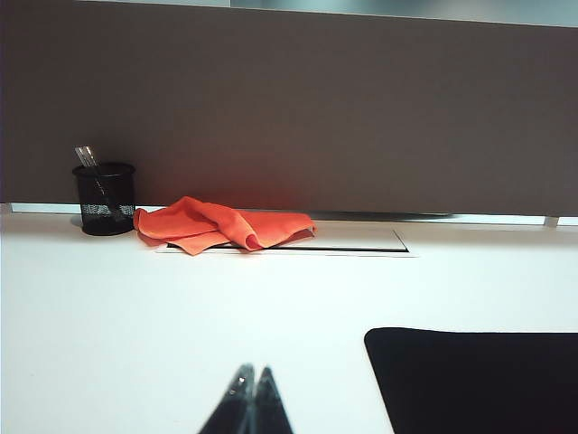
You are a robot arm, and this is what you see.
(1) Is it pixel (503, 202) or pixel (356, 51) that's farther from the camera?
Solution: pixel (503, 202)
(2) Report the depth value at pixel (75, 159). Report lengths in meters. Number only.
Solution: 0.689
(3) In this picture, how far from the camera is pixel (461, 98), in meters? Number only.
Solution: 0.673
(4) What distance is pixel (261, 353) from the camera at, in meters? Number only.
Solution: 0.400
